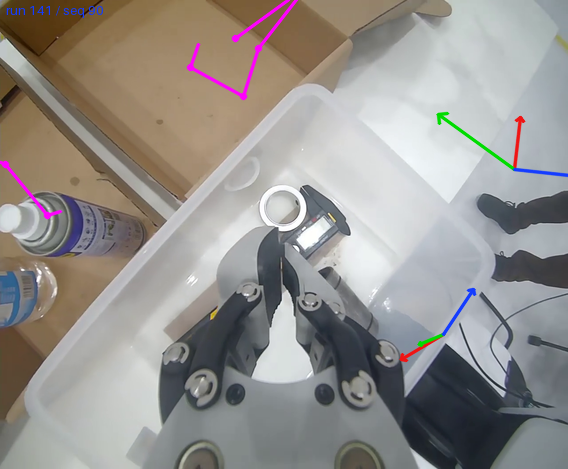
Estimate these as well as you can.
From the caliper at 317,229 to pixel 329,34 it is 19.0 centimetres.
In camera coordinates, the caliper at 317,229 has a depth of 22.2 centimetres.
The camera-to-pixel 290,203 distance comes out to 23.2 centimetres.
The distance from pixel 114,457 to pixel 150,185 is 30.2 centimetres.
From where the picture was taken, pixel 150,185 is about 22.7 centimetres away.
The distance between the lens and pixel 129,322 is 20.7 centimetres.
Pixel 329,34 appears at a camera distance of 19.3 centimetres.
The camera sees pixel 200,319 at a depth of 22.0 centimetres.
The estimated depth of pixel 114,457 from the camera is 20.5 centimetres.
